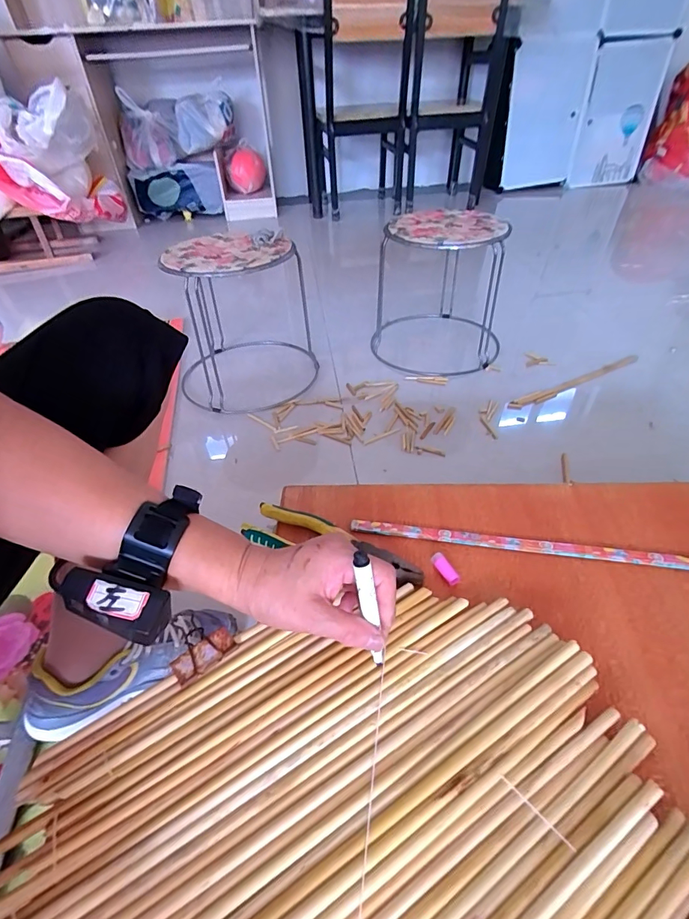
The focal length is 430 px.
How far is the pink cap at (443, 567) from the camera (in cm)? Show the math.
Endpoints: (433, 554), (457, 584)
Real size ≈ 3.7 cm
Size in pixels = √((457 - 433)² + (584 - 554)²) = 38 px
Depth = focal length × real size / size in pixels = 430 × 3.7 / 38 = 41.9 cm
